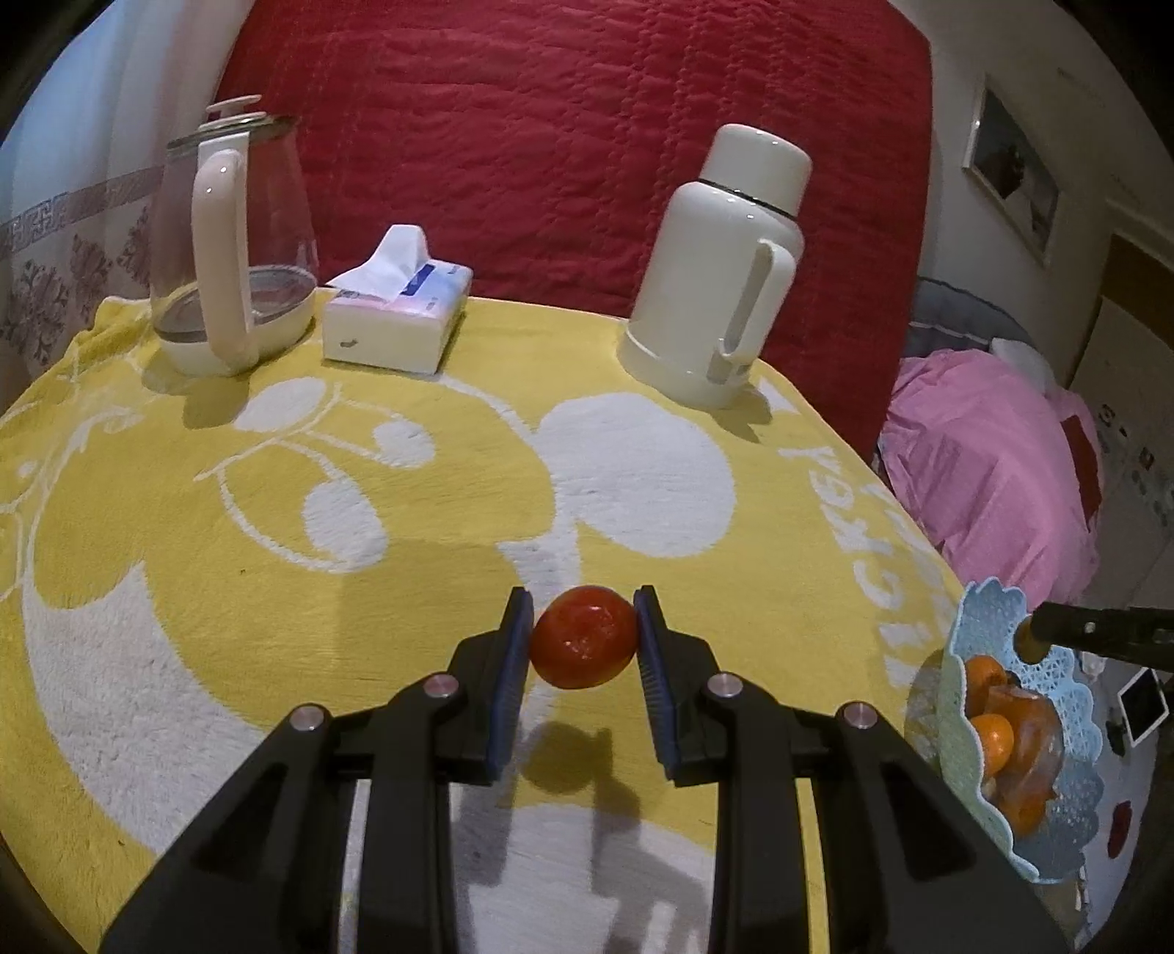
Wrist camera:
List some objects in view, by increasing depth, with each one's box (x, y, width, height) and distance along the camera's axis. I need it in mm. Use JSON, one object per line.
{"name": "tissue pack", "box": [322, 259, 150, 115], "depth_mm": 283}
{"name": "white thermos", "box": [619, 124, 193, 284], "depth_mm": 296}

